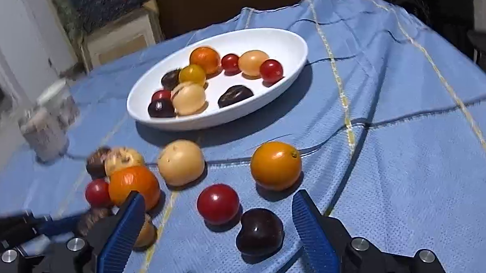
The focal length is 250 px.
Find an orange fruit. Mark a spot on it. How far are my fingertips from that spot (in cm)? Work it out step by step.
Where the fingertips would meet: at (221, 198), depth ≈ 12.9 cm
Orange fruit: at (275, 163), depth ≈ 16.9 cm
Ahead = object depth - fingertip depth = 16.9 - 12.9 = 4.0 cm
Right of the fingertips ≈ 3.7 cm
Down from the fingertips ≈ -1.3 cm
Straight-line distance = √(ahead² + right² + down²) = √(4.0² + 3.7² + (-1.3)²) = 5.6 cm
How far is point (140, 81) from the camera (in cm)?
38.1
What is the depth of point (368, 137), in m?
0.191
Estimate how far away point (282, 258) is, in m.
0.139
